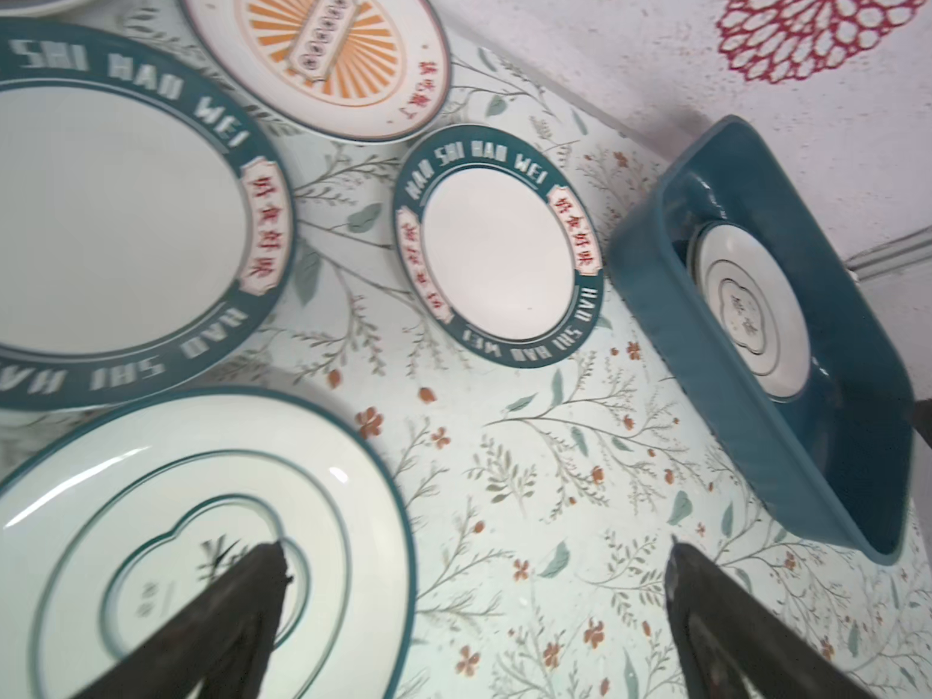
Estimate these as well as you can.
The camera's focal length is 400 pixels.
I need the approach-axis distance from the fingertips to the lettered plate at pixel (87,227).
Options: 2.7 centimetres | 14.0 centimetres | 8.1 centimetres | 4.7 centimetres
14.0 centimetres
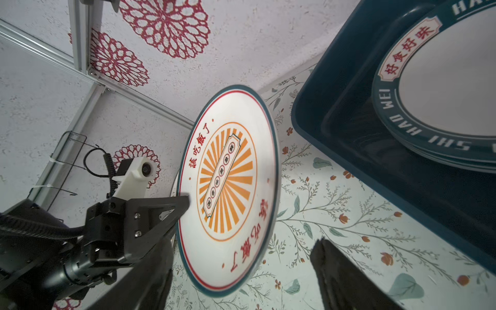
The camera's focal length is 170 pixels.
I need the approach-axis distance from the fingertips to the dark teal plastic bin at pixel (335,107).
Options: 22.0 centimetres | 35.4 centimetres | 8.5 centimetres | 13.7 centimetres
22.0 centimetres
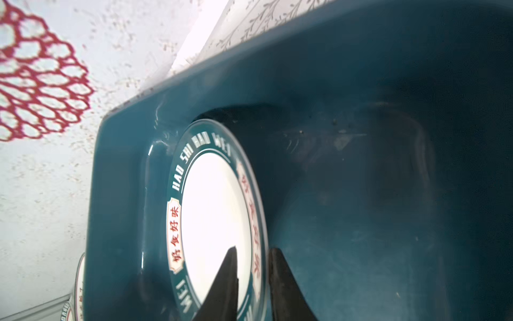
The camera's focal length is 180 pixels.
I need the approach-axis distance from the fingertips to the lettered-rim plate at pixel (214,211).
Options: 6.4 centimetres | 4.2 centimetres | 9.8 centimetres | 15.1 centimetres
6.4 centimetres
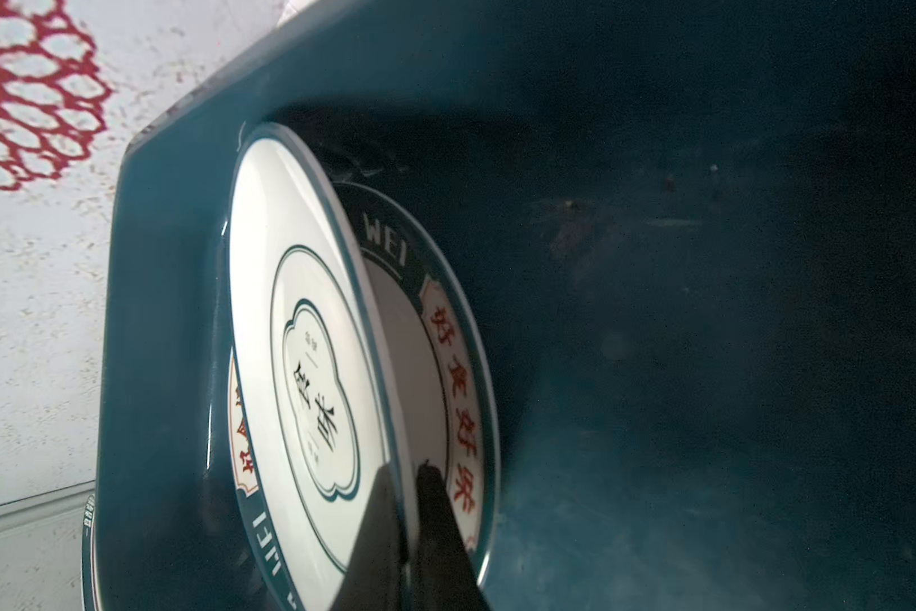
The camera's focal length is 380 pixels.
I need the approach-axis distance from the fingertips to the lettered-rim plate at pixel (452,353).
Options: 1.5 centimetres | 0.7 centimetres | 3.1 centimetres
3.1 centimetres
